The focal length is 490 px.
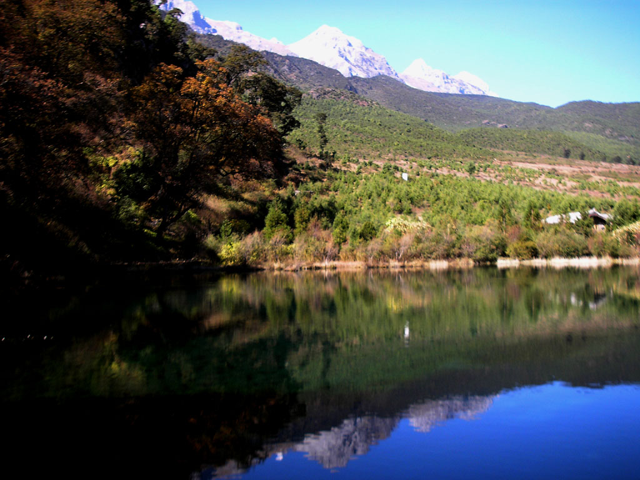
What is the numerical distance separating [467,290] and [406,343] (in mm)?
7802

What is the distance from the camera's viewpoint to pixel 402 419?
4.52 meters

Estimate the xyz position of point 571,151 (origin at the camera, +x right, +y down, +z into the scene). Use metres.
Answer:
(36.35, -12.78, 70.56)

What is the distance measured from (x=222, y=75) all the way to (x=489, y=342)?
92.1ft

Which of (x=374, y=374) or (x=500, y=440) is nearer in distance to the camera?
(x=500, y=440)

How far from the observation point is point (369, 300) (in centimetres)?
1245

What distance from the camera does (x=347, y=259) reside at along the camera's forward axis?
25344 mm

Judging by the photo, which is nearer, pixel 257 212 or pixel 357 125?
pixel 257 212

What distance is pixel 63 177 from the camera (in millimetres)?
13609

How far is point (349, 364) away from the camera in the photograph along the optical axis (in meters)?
6.25

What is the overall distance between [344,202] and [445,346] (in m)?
27.8

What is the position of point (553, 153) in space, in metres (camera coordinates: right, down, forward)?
(32.87, -12.19, 68.75)

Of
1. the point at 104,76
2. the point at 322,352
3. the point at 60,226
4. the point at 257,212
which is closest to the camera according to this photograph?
the point at 322,352

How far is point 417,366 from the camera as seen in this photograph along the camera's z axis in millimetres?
6207

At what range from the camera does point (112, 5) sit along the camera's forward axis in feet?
67.6

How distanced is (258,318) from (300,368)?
3715 mm

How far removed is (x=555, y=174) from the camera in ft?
174

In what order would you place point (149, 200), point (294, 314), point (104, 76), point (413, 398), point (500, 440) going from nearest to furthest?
point (500, 440) → point (413, 398) → point (294, 314) → point (104, 76) → point (149, 200)

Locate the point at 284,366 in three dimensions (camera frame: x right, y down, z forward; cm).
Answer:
(-45, 160, 619)

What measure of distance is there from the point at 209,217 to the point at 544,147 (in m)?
60.7

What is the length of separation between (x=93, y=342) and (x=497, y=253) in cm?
2488

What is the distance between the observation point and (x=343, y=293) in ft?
46.4

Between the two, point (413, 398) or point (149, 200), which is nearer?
point (413, 398)
